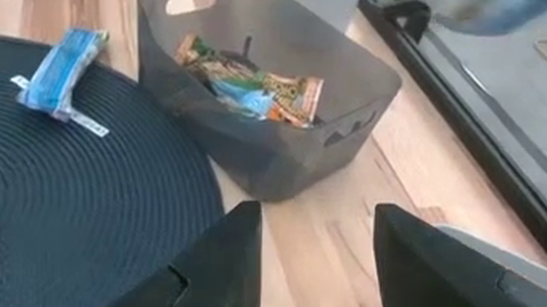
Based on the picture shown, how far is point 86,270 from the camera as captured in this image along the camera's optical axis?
1.030ft

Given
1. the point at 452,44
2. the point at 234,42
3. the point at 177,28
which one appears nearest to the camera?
the point at 177,28

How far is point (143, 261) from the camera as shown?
32.9 cm

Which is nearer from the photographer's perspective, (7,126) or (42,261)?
(42,261)

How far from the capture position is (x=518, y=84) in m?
2.582

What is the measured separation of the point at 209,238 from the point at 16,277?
0.260 metres

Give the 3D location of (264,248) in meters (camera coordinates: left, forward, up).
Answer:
(0.006, 0.363, -0.065)

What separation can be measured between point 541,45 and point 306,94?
2990mm

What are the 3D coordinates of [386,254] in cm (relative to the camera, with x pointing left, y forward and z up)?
(-2.1, 9.8, -1.9)

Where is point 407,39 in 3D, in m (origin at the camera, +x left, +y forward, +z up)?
(-0.158, 0.613, 0.135)

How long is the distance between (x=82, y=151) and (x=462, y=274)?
351 millimetres

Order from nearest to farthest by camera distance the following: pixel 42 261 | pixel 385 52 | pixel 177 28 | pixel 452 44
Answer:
pixel 42 261 < pixel 177 28 < pixel 385 52 < pixel 452 44

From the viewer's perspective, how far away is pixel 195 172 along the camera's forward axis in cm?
39.5

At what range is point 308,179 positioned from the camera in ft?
1.302

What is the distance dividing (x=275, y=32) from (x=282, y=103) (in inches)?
3.68

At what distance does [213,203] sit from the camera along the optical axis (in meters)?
0.377

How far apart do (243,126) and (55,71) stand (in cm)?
16.6

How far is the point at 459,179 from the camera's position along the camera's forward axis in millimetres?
474

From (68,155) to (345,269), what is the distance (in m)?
0.213

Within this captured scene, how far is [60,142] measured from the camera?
0.384m

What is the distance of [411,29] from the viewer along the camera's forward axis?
66.6 centimetres

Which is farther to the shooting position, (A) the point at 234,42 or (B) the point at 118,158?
(A) the point at 234,42

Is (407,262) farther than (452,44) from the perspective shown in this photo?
No
